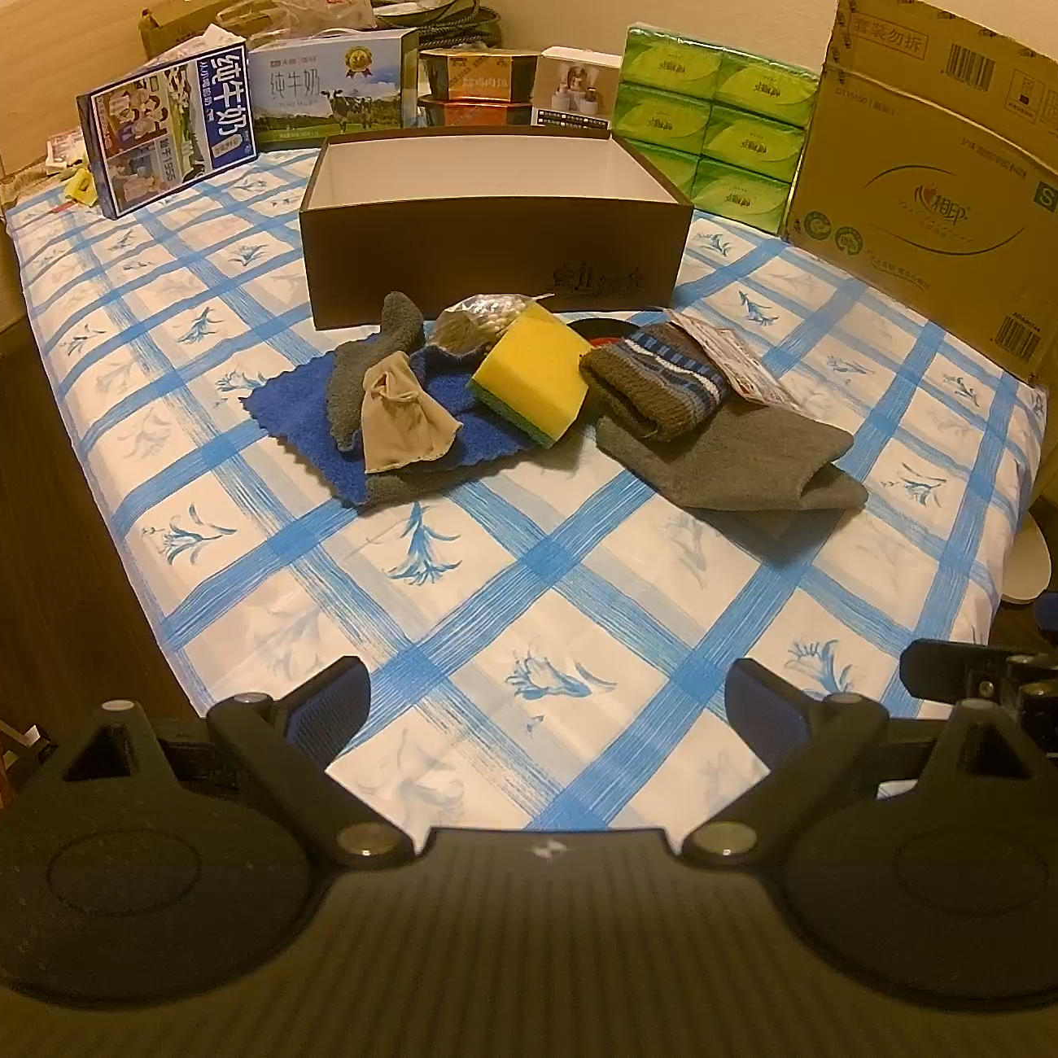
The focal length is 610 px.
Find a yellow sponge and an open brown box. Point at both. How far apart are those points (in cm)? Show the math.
Yellow sponge: pixel (532, 370), depth ~ 39.1 cm
Open brown box: pixel (486, 252), depth ~ 48.3 cm
Gap across the image ~ 13.7 cm
Depth gap = 48.3 - 39.1 = 9.2 cm
Distance = sqrt(gap across the image**2 + depth gap**2) = sqrt(13.7**2 + 9.2**2) = 16.5 cm
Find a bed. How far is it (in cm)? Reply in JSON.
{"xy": [486, 618], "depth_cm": 34.4}
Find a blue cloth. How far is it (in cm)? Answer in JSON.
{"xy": [307, 415], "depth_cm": 41.0}
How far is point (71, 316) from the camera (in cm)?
51.2
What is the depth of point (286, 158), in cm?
82.3
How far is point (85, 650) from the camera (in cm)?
82.8
